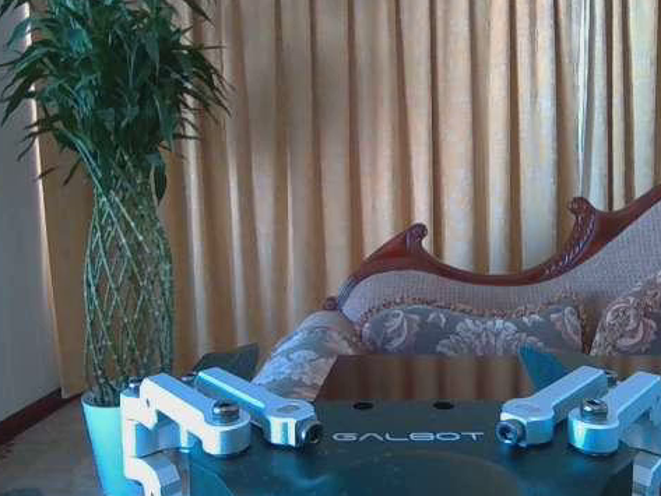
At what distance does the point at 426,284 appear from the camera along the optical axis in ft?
6.17

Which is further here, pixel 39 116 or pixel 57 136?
pixel 39 116

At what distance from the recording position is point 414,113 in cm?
240.4

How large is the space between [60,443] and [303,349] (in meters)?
1.48

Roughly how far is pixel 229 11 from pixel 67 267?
1.45 meters

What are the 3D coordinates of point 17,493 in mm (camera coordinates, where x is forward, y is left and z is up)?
(2058, 1114, -877)

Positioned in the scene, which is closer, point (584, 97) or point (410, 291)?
point (410, 291)

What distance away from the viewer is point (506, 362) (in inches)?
29.46

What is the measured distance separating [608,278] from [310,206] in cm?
131.2

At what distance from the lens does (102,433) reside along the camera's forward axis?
1.92m

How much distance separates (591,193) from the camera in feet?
7.56

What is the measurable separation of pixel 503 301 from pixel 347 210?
0.94 meters

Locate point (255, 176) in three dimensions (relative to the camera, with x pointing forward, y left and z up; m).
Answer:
(2.568, 0.345, 0.332)

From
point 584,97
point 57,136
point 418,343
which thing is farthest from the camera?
point 584,97

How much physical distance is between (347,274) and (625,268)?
1.20 m

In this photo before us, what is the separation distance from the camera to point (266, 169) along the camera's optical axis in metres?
2.56

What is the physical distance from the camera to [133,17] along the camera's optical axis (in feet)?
6.19

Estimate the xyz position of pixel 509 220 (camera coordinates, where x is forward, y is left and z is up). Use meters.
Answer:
(2.399, -0.795, 0.124)

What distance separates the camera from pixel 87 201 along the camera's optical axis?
260.8cm

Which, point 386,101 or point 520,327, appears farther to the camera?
point 386,101

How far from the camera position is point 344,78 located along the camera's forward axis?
2.45m

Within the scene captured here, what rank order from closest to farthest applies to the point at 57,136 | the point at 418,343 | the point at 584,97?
the point at 418,343
the point at 57,136
the point at 584,97

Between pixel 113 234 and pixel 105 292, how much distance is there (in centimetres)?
20.2
